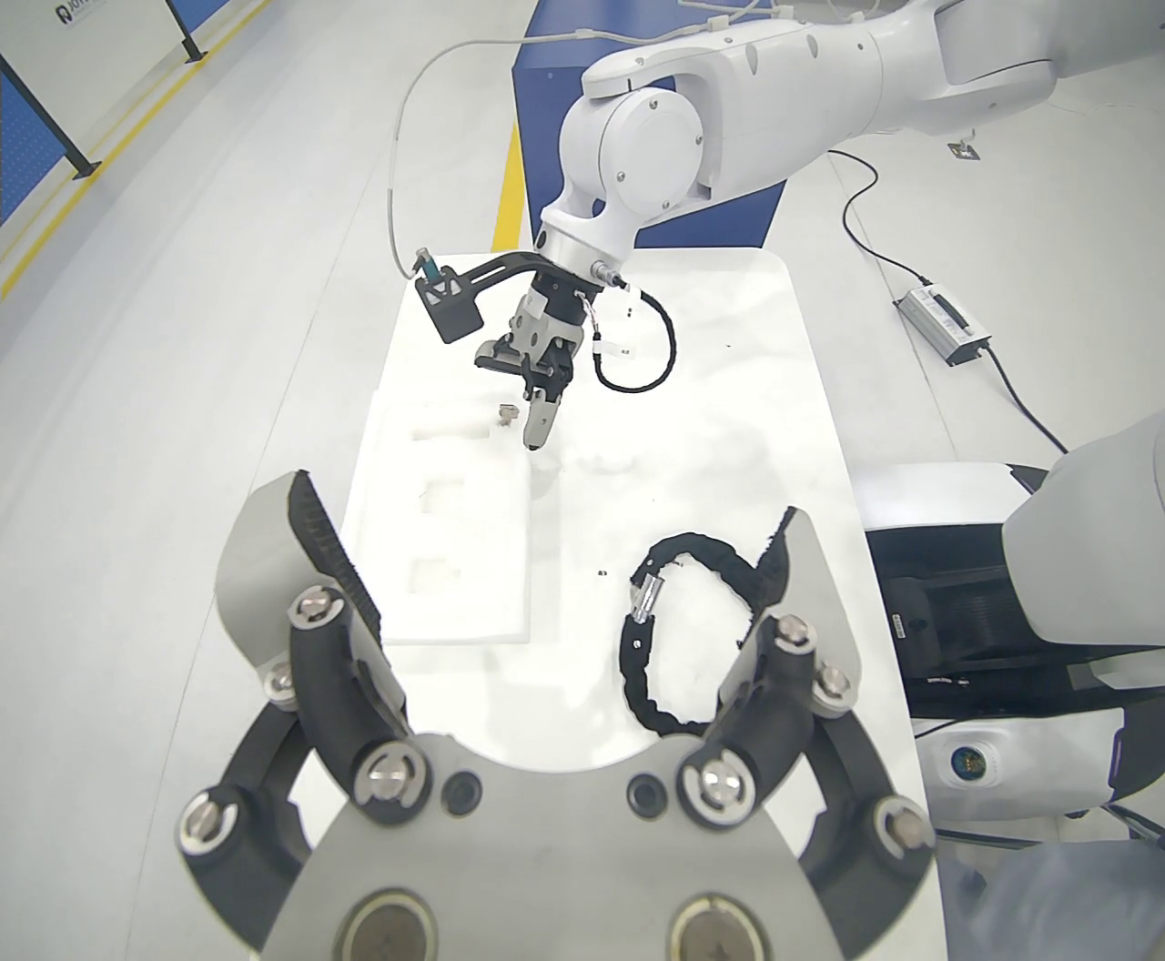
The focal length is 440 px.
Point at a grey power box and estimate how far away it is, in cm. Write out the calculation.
Location: (952, 331)
Edge pixels: (912, 290), (975, 356)
Size in the image = sqrt((975 - 912)**2 + (356 - 290)**2) = 91 px
Physical size ~ 28.2 cm
Depth = focal length * physical size / size in the image = 440 * 28.2 / 91 = 136.4 cm
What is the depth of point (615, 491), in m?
0.512
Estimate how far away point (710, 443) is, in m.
0.534
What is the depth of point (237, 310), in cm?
155.9
